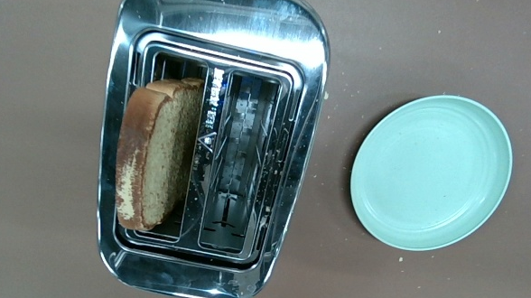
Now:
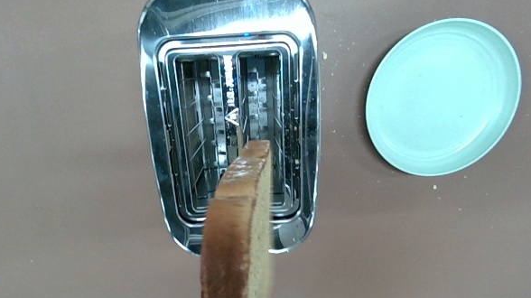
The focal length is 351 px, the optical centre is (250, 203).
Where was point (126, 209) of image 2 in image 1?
[67, 199]
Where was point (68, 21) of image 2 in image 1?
out of view
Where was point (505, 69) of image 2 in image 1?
[497, 162]
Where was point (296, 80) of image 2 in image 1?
[291, 119]
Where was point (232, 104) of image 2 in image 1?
[210, 126]
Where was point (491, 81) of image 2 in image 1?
[482, 170]
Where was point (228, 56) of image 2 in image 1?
[221, 70]
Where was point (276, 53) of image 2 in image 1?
[276, 82]
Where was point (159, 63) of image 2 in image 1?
[136, 53]
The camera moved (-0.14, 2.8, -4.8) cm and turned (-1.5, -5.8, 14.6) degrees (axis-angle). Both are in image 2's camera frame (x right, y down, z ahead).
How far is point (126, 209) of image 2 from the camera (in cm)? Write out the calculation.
Same point in image 1: (67, 199)
Lens distortion: small
Without the rotation = (67, 199) rotated by (1.5, 5.8, -14.6) degrees = (113, 230)
Parallax in y = 230 - 209 = 21 px
Pixels from centre = 230 - 203 = 27 px
Depth = (focal length * move down - pixels from centre * move ahead) / parallax = (351 * 2.8 - 27 * (-4.8)) / 21 = (982.8 - (-129.6)) / 21 = 1112.4 / 21 = 53.0 cm
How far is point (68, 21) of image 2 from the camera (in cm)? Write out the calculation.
Same point in image 1: out of view, so can't triangulate
Depth: about 43.4 cm
